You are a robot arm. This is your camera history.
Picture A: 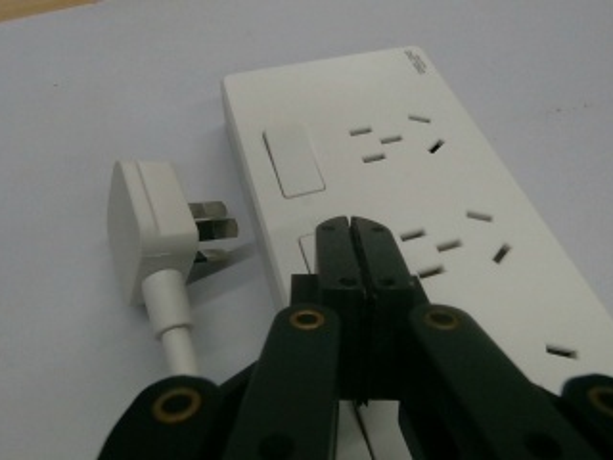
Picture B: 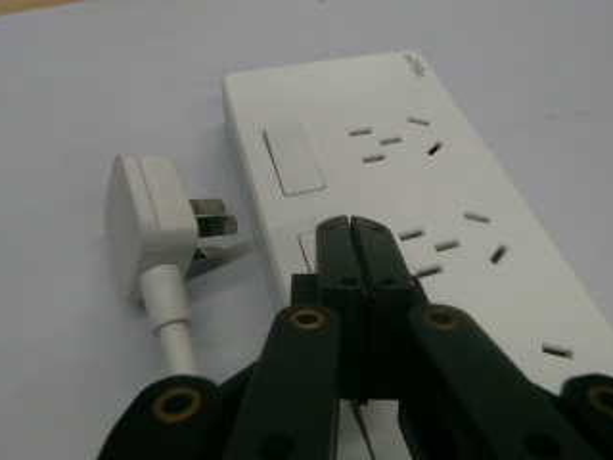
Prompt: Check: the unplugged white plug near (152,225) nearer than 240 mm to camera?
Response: yes

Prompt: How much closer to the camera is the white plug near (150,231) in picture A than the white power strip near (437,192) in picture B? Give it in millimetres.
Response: 26 mm

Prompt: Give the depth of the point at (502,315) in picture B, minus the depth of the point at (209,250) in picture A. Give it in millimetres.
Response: -28 mm

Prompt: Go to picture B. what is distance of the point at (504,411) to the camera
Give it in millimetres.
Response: ~52 mm

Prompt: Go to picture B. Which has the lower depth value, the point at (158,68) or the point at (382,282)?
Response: the point at (382,282)

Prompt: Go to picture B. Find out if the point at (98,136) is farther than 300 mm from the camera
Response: no

